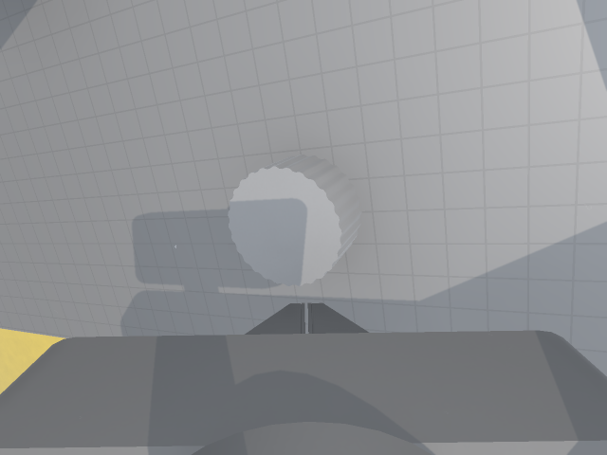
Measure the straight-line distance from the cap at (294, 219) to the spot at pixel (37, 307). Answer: 8.1in
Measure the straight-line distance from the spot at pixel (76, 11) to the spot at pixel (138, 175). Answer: 2.7in
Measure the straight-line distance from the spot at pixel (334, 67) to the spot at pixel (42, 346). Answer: 88.1in
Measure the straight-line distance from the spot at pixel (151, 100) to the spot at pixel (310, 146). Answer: 2.8in
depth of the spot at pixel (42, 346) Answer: 75.1in
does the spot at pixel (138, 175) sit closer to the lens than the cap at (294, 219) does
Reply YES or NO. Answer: NO
